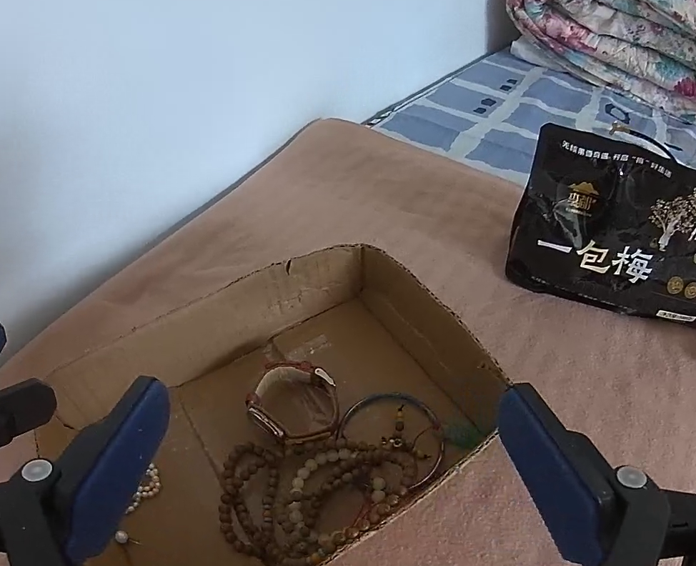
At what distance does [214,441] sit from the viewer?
0.269 m

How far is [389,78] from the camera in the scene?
65.6 cm

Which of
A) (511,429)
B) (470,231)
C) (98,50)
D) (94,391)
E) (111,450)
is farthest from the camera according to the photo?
(470,231)

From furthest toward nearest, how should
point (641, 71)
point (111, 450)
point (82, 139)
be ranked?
1. point (641, 71)
2. point (82, 139)
3. point (111, 450)

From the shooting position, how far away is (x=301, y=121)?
21.10 inches

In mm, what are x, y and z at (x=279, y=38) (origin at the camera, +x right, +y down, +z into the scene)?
(-76, -275, 438)

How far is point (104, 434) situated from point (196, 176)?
400mm

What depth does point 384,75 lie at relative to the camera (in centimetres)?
64.2

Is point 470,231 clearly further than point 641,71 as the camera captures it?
No

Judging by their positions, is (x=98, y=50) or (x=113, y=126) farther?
(x=113, y=126)

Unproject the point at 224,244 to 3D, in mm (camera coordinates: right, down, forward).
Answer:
(-119, -36, 410)

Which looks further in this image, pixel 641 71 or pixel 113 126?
pixel 641 71

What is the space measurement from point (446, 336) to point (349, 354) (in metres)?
0.076

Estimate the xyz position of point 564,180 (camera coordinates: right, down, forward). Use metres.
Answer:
(0.171, -0.078, 0.309)

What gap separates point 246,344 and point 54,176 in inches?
8.61

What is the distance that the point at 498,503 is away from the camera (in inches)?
9.63

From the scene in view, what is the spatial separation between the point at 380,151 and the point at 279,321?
0.284 metres

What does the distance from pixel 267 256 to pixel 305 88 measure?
0.809 feet

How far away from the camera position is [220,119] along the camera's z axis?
0.430m

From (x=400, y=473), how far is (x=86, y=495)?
220mm

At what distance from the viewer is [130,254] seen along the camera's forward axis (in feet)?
1.335

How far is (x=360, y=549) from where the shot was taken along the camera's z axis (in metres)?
0.227

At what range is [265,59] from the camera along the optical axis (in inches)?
17.22
